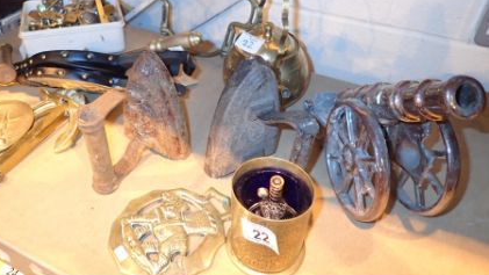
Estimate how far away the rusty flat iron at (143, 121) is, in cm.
59.1
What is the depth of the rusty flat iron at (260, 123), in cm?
57.5
